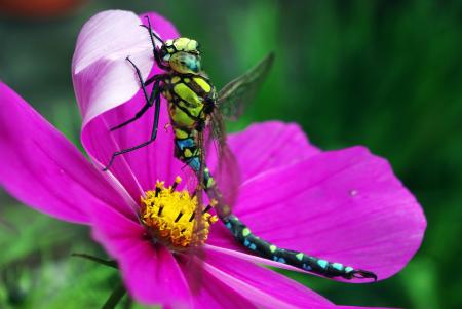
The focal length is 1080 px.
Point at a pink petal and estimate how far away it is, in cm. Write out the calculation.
Pixel: (337, 210)
Opposite edges: (240, 194), (425, 225)
Span in pixels = √((425 − 240)² + (225 − 194)²) = 188 px
True span ≈ 3.7 cm
Distance from the camera = focal length × true span / span in pixels = 1080 × 3.7 / 188 = 21.3 cm
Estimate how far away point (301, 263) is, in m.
0.197
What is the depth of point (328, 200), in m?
0.216
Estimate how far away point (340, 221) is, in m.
0.212
